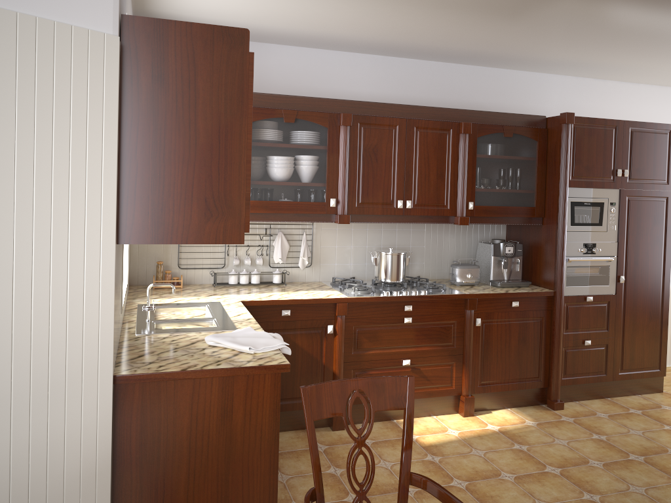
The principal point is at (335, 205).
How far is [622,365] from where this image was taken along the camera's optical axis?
4.24 m

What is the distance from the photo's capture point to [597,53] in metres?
3.93

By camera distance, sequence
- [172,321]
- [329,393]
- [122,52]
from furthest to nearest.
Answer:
[172,321], [122,52], [329,393]

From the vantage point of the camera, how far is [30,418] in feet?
5.63

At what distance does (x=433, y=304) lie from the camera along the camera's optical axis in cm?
374

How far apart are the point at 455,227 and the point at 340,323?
1376 mm

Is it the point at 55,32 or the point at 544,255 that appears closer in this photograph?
the point at 55,32

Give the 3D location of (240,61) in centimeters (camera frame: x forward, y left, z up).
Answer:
(208, 34, 52)

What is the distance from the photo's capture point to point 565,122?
3911mm

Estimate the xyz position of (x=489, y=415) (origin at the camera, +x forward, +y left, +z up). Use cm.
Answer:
(383, -102, -139)

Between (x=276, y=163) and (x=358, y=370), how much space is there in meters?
1.38

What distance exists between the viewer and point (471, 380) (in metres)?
3.85

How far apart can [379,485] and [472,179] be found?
2014mm

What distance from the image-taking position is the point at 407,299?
3632mm

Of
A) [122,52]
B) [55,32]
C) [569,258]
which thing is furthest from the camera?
[569,258]

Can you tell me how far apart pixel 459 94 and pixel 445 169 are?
0.83 m

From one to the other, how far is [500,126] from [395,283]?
4.29ft

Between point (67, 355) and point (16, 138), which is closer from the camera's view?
point (16, 138)

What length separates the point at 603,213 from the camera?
415 cm

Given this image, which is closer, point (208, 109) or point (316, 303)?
point (208, 109)

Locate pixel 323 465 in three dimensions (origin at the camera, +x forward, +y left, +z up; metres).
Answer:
(3.07, 0.06, -1.38)

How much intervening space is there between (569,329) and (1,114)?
3738 mm

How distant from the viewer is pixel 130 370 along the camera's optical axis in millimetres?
2020
